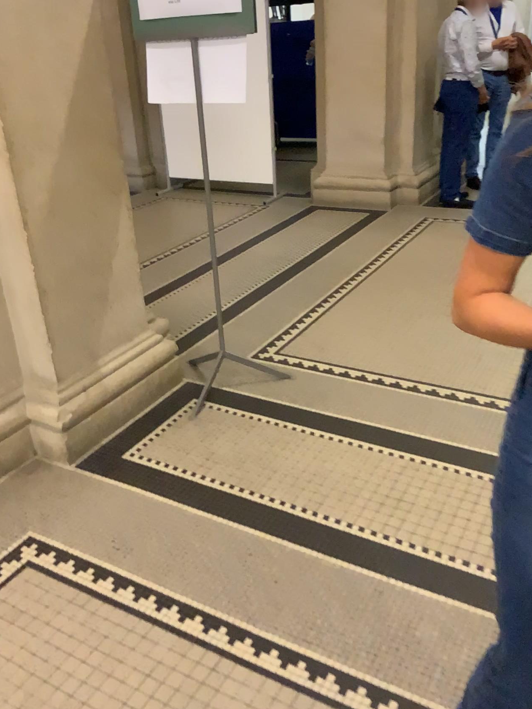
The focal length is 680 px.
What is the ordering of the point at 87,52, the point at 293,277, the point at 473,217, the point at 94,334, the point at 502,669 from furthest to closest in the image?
1. the point at 293,277
2. the point at 94,334
3. the point at 87,52
4. the point at 502,669
5. the point at 473,217

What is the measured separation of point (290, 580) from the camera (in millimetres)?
1959

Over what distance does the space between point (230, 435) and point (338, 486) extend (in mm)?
531

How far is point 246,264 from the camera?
448 cm

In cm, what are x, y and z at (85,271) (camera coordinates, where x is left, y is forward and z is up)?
(69, 255, 32)

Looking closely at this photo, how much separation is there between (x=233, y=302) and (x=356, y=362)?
1.03 metres

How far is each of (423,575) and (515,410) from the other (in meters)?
1.09

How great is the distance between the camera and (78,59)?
7.64 feet

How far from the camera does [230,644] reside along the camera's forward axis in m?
1.76

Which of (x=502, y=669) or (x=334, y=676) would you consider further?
(x=334, y=676)

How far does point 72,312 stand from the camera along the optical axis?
2520mm

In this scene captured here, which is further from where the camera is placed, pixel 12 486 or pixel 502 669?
pixel 12 486

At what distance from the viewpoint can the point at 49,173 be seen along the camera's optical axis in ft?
7.57

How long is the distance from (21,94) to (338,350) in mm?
1802

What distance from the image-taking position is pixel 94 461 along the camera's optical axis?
2.57 metres

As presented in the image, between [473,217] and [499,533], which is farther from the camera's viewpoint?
[499,533]

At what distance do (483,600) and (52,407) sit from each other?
160 centimetres

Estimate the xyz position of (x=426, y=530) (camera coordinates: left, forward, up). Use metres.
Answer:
(-0.50, 2.11, -0.55)

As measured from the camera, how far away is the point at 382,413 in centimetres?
276

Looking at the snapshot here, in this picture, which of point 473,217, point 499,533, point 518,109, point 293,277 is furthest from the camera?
point 293,277

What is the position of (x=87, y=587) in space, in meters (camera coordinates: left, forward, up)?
(0.52, 1.97, -0.67)

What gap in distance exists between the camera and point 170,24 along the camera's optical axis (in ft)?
7.90

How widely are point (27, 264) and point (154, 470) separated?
2.82 ft
